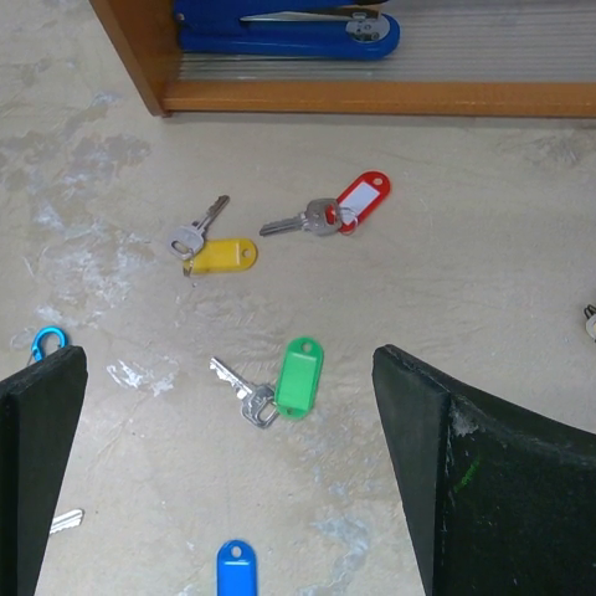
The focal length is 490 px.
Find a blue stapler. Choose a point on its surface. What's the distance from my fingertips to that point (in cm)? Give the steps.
Where the fingertips would meet: pixel (228, 356), depth ≈ 15.0 cm
Blue stapler: pixel (286, 31), depth ≈ 32.9 cm
Ahead = object depth - fingertip depth = 32.9 - 15.0 = 17.9 cm
Right of the fingertips ≈ 3.8 cm
Down from the fingertips ≈ -20.2 cm
Total distance = sqrt(ahead^2 + right^2 + down^2) = sqrt(17.9^2 + 3.8^2 + (-20.2)^2) = 27.3 cm
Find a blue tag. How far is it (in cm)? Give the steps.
Pixel: (236, 569)
Edges: (216, 568), (256, 568)
Size in the image = 256 - 216 = 40 px
Actual size ≈ 2.2 cm
Depth = focal length * actual size / size in the image = 490 * 2.2 / 40 = 26.9 cm
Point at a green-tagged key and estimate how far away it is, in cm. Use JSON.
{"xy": [279, 383], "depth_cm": 28.9}
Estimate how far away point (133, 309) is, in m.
0.321
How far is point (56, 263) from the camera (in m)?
0.340
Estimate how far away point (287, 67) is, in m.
0.342
